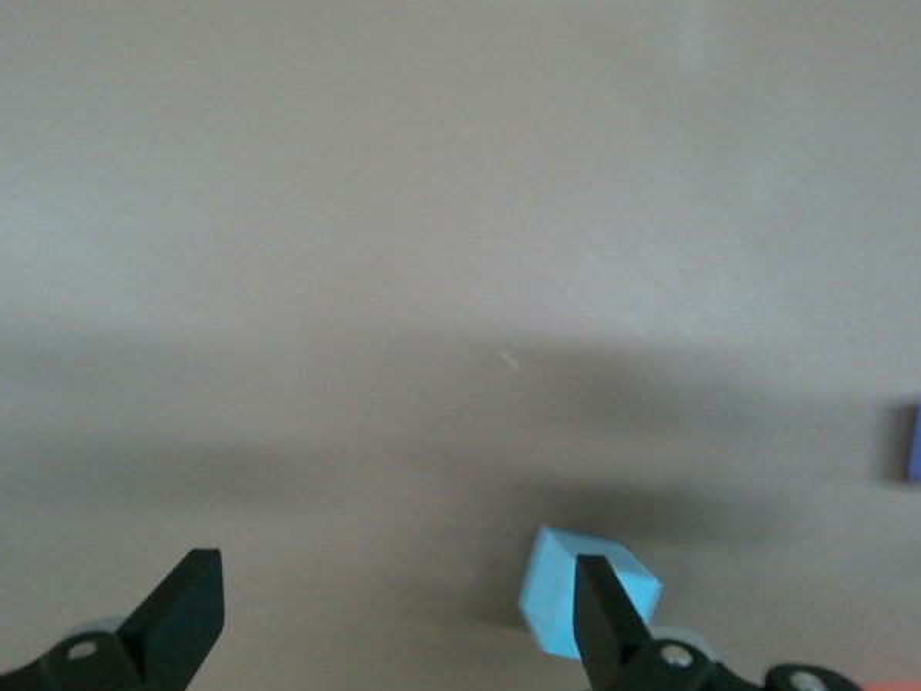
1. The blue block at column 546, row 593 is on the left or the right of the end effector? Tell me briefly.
right
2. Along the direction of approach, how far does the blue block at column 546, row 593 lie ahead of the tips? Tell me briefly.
That'd be 20.4 cm.
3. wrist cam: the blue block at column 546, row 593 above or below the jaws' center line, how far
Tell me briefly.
I'd say 10.2 cm down.
